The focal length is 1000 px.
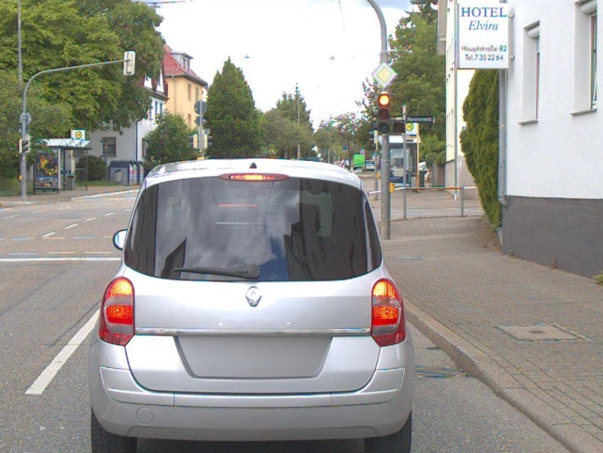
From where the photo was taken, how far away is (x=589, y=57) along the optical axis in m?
13.5

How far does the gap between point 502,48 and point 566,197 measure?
3.11 metres

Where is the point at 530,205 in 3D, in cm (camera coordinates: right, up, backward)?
(353, 30, -1563)

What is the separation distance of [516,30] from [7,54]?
48647 millimetres

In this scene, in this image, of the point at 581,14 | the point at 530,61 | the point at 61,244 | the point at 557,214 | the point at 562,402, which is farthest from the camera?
the point at 61,244

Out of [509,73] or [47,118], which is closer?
[509,73]

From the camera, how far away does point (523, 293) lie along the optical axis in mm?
11577

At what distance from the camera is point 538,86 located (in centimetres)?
1573

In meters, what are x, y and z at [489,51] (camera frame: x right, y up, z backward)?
(3.01, 2.67, -16.06)

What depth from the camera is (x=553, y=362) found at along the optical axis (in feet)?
25.4

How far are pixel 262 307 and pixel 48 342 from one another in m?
4.56

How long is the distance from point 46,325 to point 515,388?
4.79 metres

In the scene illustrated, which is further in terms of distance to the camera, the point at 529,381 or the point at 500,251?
the point at 500,251

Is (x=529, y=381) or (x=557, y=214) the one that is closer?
(x=529, y=381)

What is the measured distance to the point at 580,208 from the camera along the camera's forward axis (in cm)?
1351

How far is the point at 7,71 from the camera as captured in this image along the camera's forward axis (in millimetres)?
60565

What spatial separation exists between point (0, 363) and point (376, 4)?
15125mm

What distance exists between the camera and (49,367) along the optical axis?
7.69 meters

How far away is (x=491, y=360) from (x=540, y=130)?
7924mm

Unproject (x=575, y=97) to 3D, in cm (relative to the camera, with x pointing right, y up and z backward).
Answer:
(370, 167, -1364)

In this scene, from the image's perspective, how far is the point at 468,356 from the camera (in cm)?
821

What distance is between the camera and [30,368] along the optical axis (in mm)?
7721

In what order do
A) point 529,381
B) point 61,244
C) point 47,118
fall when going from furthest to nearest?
point 47,118 → point 61,244 → point 529,381
